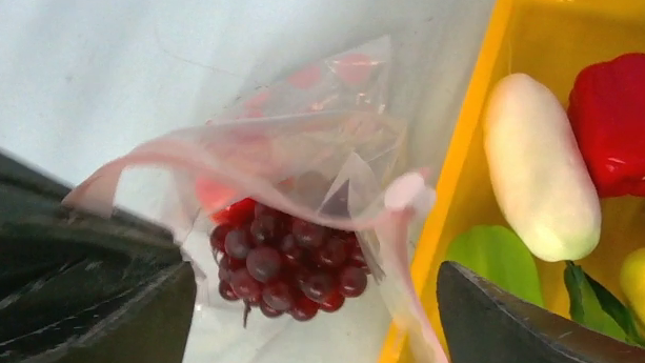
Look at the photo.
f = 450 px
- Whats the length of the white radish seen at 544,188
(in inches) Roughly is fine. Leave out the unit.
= 5
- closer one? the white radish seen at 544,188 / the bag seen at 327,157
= white radish
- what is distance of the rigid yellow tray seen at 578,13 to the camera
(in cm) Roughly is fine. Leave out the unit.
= 34
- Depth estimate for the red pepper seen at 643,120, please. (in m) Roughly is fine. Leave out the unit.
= 0.27
